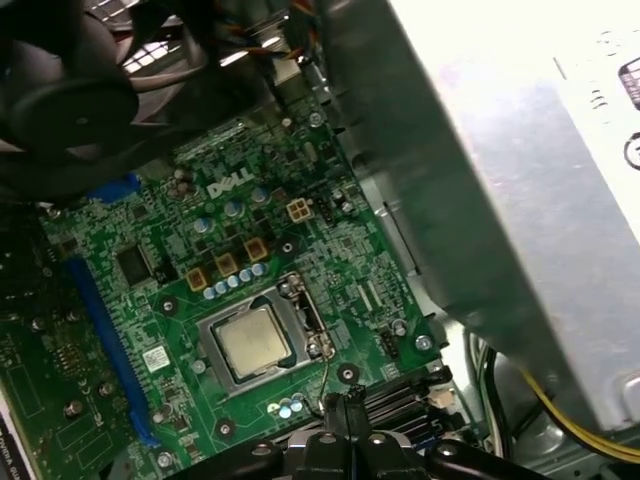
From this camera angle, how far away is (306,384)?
213 mm

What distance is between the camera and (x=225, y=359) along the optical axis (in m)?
0.213

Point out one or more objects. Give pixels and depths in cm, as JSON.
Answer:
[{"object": "cpu", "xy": [248, 341], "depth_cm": 20.9}, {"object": "grey metal drive cage", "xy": [500, 180], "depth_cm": 6.9}, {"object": "green motherboard", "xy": [151, 301], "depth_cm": 22.1}]

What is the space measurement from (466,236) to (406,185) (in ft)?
0.158

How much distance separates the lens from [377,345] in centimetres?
21.0

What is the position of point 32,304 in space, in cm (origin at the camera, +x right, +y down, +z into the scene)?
(-13.2, 2.7, 18.0)

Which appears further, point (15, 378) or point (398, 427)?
point (398, 427)

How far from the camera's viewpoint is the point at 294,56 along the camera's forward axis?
16.9 centimetres

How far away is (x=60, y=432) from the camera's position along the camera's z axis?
0.541 ft

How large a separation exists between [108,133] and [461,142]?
4.73 inches

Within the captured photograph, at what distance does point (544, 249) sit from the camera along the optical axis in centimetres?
6.8

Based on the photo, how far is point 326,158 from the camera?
212 millimetres

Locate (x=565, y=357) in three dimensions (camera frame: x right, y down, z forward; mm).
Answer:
(43, 20, 68)

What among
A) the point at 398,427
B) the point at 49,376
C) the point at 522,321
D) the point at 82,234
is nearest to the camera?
the point at 522,321

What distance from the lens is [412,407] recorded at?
202 mm

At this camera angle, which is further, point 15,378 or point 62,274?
point 62,274

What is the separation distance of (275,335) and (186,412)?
69 millimetres

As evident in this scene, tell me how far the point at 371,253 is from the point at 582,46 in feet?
0.491
